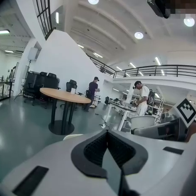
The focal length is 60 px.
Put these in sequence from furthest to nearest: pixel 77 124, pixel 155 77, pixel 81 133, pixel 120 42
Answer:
pixel 120 42 → pixel 155 77 → pixel 77 124 → pixel 81 133

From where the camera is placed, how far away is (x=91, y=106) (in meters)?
3.569

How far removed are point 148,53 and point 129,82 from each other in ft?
9.937

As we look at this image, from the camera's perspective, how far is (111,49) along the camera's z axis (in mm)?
5735

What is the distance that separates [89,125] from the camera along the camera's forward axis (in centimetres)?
169.6

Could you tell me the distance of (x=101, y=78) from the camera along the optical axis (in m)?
3.829

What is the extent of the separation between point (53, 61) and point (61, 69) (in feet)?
2.038

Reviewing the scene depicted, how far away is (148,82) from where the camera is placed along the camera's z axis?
2.854 meters

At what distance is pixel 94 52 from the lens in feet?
22.009

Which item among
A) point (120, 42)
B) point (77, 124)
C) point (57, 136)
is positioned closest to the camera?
point (57, 136)

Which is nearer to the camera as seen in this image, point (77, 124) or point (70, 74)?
point (77, 124)

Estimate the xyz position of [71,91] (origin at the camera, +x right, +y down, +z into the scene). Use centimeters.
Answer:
(-59.2, -13.6, 137.3)

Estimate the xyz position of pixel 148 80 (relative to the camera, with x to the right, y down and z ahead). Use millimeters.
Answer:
(2793, -1005, 2806)

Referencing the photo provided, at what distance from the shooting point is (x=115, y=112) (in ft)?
13.966

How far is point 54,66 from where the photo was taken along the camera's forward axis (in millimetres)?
2599

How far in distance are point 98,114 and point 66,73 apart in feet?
8.058

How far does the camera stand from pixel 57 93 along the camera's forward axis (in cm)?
93.1

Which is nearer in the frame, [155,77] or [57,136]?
[57,136]

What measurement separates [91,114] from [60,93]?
174.0cm

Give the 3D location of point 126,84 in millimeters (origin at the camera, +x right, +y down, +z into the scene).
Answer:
(2275, -1079, 4689)

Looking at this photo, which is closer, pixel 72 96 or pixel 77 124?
pixel 72 96

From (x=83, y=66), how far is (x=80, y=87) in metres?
1.131

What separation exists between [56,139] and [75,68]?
310.8 cm
